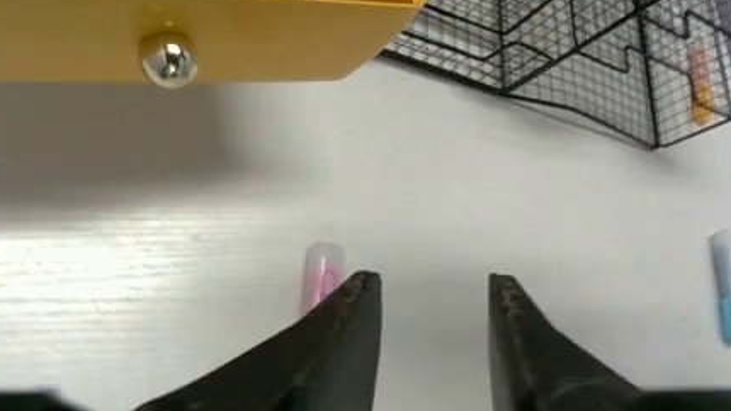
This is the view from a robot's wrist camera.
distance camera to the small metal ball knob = 10.4 in
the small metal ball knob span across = 0.8 in
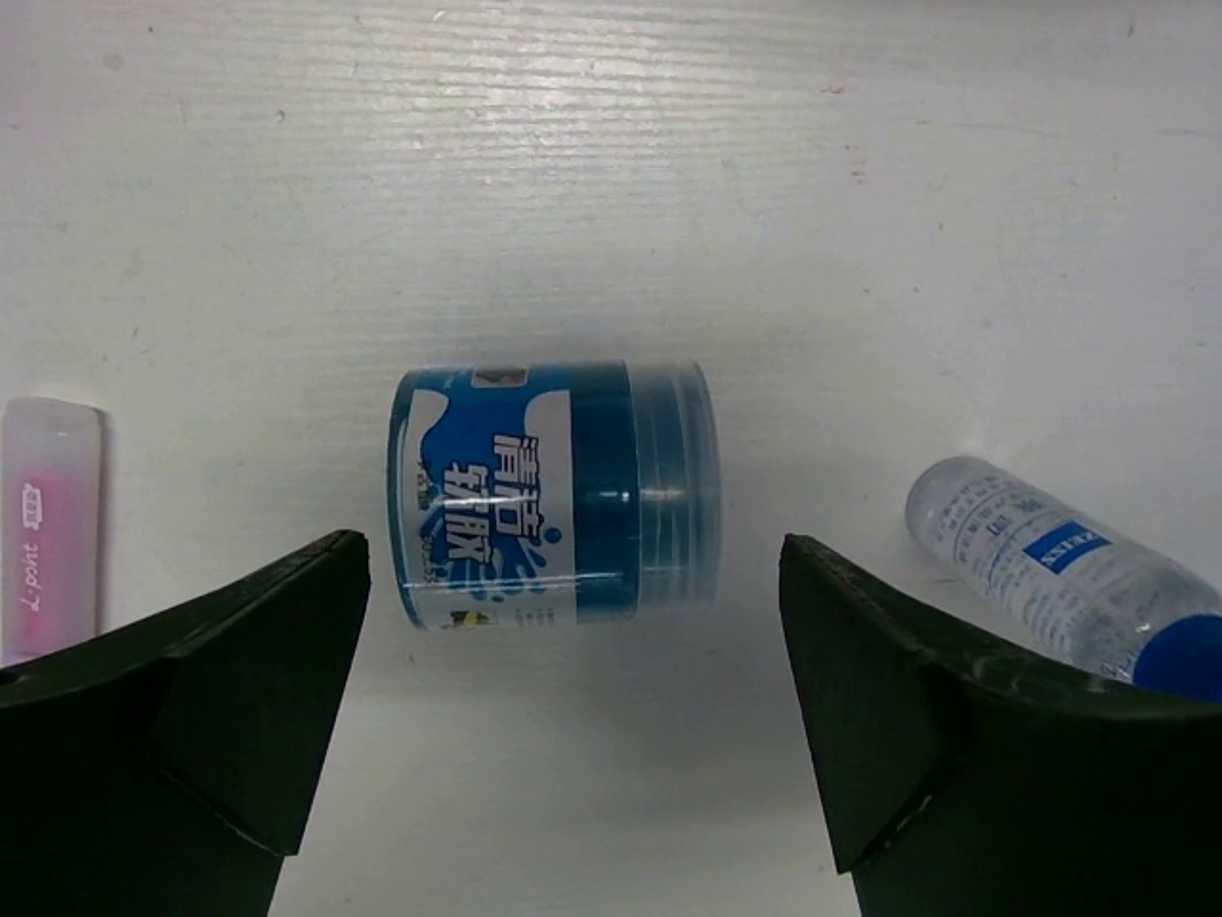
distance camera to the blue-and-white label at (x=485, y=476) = 6.2 in
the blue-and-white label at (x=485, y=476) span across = 1.4 in
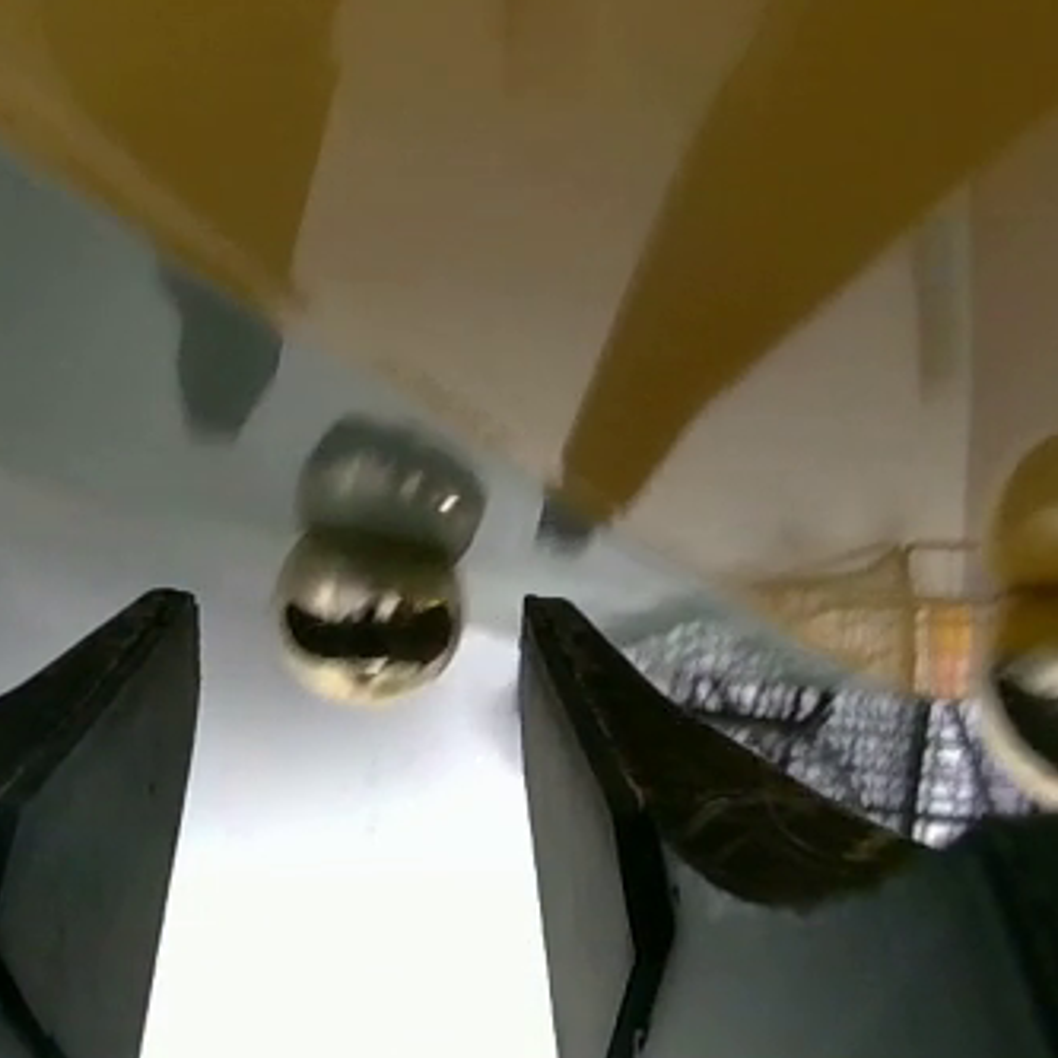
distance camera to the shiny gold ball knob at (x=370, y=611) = 5.8 in
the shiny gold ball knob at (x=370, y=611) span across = 0.9 in
